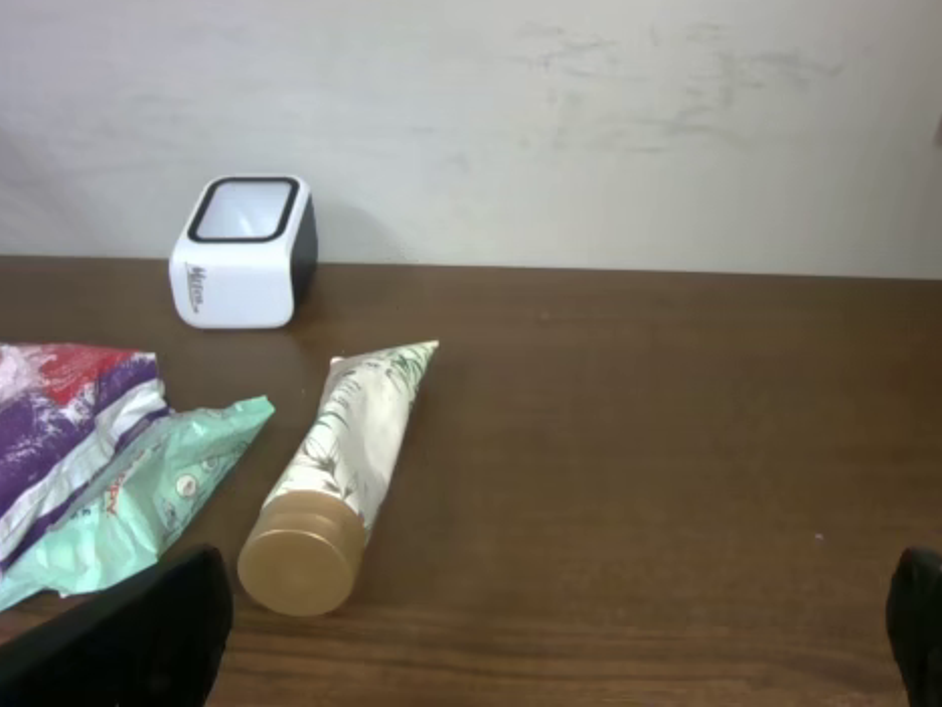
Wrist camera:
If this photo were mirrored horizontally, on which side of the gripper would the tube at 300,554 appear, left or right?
right
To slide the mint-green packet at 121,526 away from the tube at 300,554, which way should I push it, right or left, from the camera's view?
left
